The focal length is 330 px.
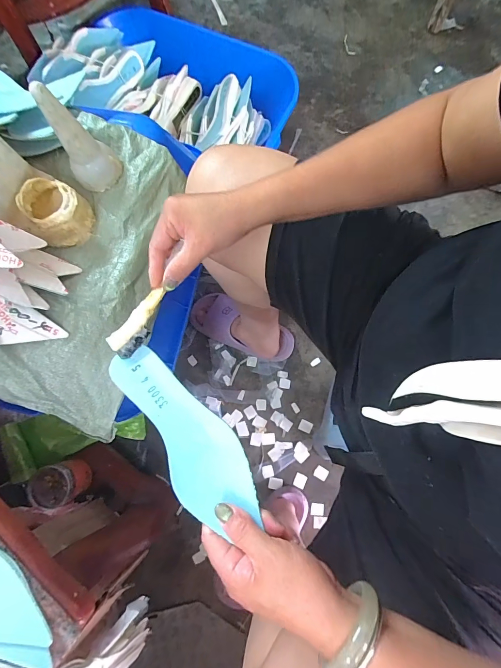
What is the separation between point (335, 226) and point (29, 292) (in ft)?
1.327

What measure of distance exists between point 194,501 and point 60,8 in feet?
3.509

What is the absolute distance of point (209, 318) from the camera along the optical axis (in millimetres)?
821

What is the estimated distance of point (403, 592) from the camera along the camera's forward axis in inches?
13.12

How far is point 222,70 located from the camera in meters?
0.837

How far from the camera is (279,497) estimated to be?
75.0 centimetres

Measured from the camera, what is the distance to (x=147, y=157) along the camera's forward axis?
0.507 m

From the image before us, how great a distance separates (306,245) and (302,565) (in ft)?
1.086

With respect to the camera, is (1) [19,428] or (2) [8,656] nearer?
(2) [8,656]

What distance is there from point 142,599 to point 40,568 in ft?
0.445

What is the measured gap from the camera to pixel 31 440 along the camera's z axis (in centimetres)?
69.9

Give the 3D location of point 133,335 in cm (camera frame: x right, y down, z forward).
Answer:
(-12.6, 0.2, 35.4)

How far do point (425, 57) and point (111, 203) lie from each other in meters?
1.159

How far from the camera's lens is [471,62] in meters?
1.033

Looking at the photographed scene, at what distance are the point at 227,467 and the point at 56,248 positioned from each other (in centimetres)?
40.6

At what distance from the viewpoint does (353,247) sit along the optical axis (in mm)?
401

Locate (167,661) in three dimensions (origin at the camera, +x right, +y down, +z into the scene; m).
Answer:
(-0.178, 0.702, 0.703)

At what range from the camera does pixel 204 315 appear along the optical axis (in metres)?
0.834

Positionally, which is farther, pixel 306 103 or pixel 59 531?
pixel 306 103

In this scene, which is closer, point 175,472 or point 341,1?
point 175,472

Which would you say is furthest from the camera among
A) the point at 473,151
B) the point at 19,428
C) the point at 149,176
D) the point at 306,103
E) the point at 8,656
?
the point at 306,103

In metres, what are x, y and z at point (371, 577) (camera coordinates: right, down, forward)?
(0.130, 0.262, 0.353)

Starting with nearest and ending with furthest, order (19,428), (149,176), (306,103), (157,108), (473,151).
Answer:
(473,151), (149,176), (19,428), (157,108), (306,103)
